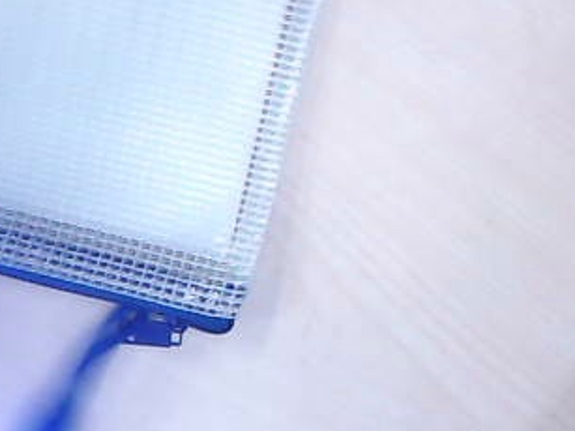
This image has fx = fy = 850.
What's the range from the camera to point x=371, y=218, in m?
It's 0.258 m away.
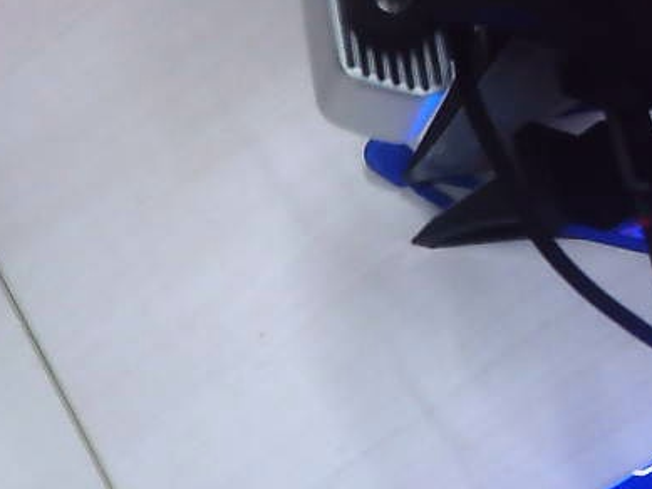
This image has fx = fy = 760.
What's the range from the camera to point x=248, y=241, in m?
It's 0.283 m away.
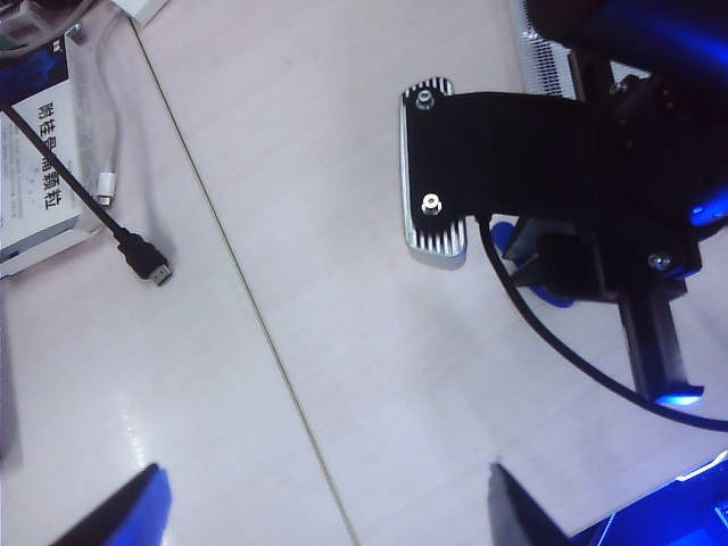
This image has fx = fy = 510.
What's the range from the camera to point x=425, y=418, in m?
It's 0.284 m away.
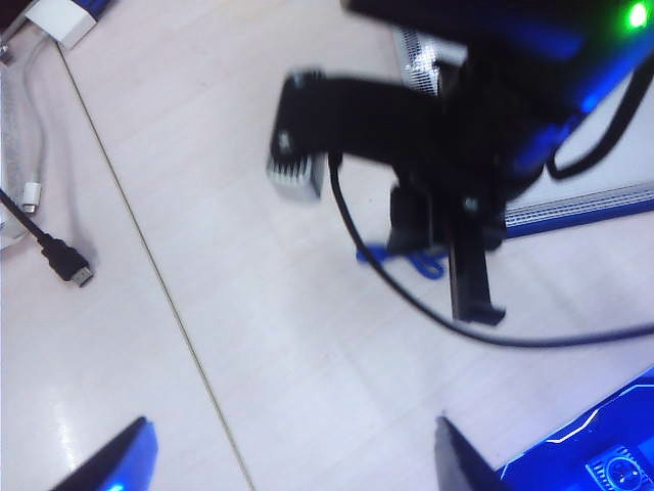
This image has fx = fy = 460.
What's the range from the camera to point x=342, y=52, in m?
It's 0.379 m away.
